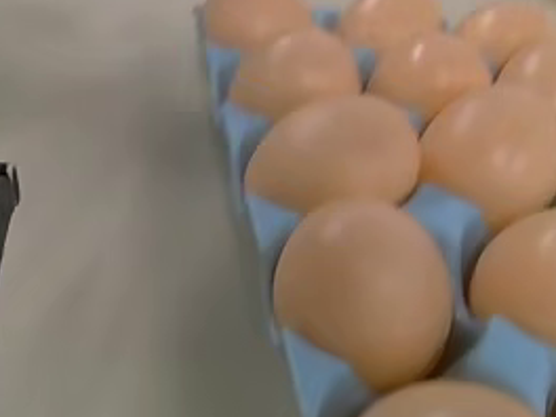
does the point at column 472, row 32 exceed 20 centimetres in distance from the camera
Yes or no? yes
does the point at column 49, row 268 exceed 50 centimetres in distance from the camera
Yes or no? no
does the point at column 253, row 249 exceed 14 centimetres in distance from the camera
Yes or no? yes
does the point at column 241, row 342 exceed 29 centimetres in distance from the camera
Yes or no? no
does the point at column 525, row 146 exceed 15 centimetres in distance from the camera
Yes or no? yes
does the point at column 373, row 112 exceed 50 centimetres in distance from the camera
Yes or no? no
